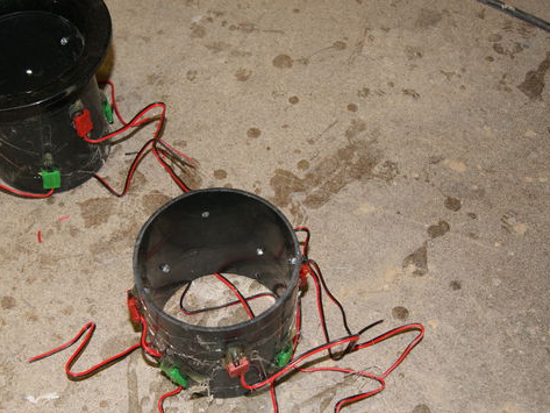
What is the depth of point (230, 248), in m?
0.45
